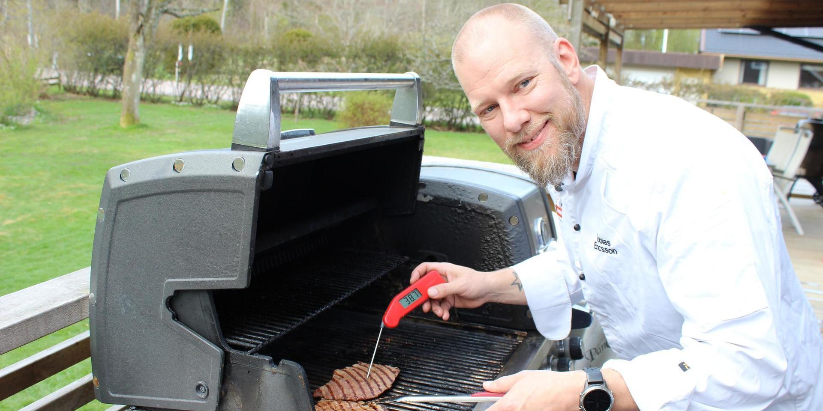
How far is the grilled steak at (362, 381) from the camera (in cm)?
202.5
